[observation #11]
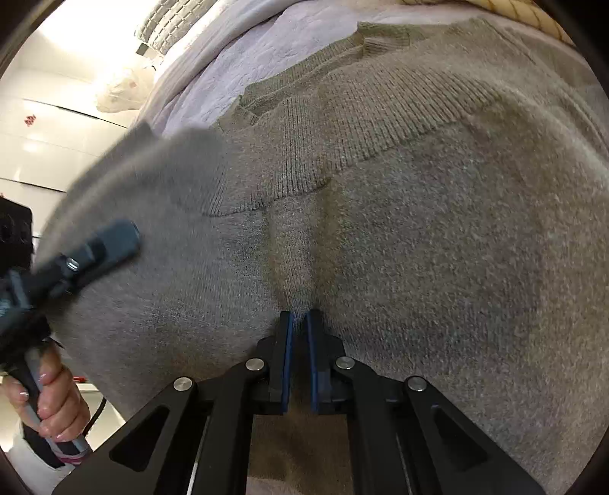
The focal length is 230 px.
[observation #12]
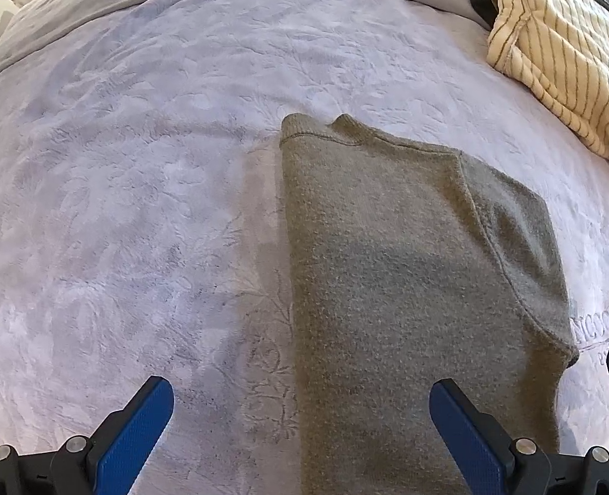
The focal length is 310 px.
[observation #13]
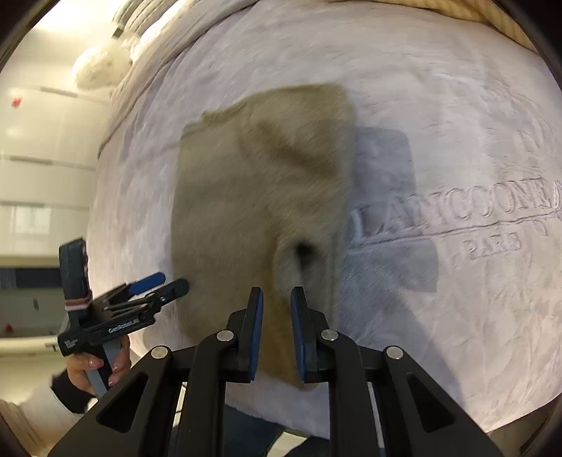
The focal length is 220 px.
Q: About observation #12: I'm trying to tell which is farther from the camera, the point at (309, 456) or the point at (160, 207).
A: the point at (160, 207)
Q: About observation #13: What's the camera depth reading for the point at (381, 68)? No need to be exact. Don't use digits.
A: sixteen centimetres
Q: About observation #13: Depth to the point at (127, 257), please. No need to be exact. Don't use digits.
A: forty centimetres
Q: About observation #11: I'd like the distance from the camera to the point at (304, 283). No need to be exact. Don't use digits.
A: ten centimetres
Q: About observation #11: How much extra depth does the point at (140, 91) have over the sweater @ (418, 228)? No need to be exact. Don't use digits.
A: one hundred eight centimetres
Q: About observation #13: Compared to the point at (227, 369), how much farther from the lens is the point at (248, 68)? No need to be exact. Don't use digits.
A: twenty centimetres
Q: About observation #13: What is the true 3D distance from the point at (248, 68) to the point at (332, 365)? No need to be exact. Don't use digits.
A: thirty-seven centimetres
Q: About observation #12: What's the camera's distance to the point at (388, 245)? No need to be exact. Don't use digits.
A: nineteen centimetres
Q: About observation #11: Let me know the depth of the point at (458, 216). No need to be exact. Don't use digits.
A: seven centimetres
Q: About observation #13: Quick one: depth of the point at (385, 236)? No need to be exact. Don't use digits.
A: sixteen centimetres
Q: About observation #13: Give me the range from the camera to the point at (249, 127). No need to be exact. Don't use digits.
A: eighteen centimetres
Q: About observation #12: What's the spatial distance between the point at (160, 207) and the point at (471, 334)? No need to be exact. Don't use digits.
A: twenty-five centimetres
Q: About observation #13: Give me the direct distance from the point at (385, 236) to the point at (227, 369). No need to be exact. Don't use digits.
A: fifteen centimetres
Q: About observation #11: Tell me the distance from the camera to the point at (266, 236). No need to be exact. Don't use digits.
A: eleven centimetres
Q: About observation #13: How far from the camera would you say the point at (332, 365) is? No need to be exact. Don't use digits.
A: six centimetres
